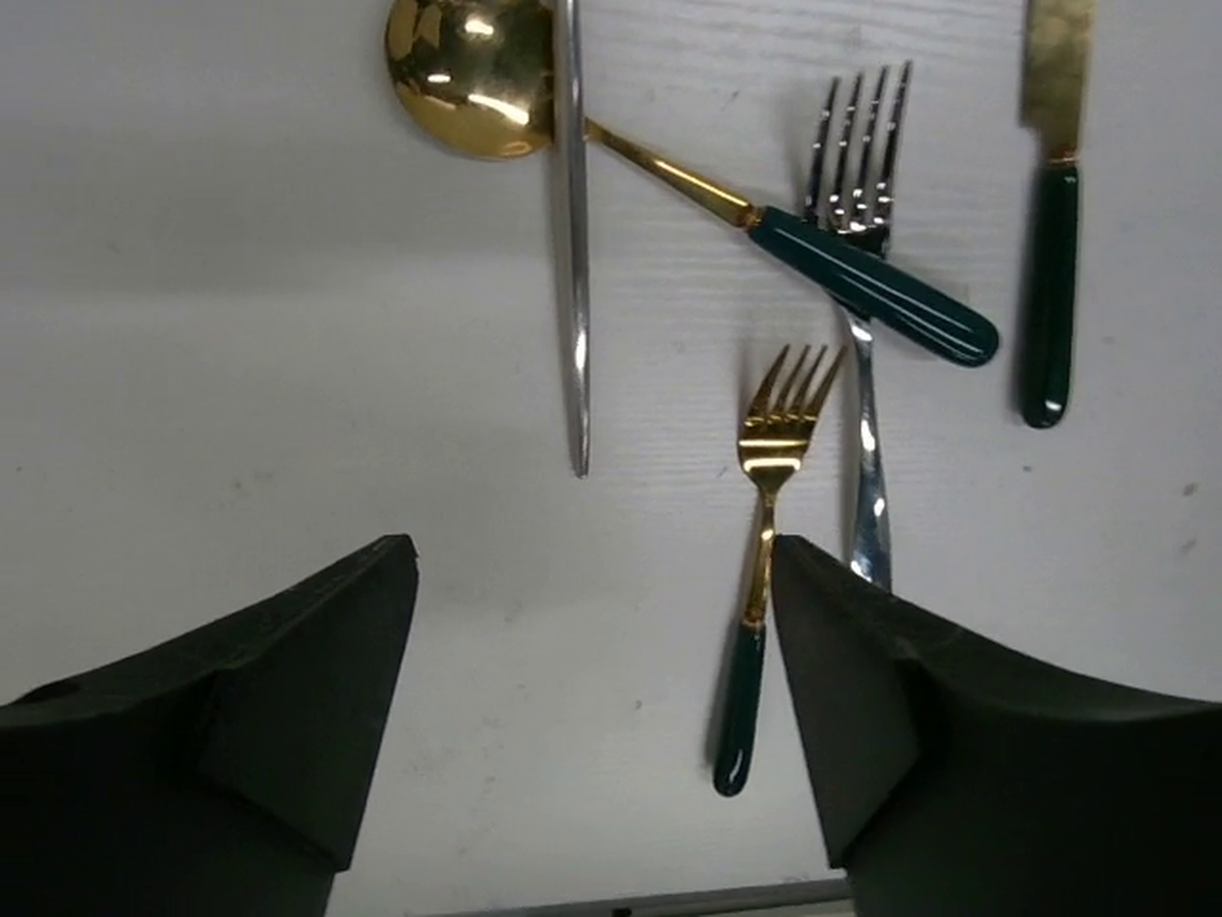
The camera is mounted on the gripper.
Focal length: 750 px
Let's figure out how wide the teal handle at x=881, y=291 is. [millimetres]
14 millimetres.
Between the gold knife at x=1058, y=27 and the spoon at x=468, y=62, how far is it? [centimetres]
15.5 centimetres.
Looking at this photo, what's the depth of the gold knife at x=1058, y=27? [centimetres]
19.6 centimetres.
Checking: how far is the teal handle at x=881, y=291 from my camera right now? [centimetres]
20.9 centimetres.
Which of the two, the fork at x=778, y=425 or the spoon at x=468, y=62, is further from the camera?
The fork.
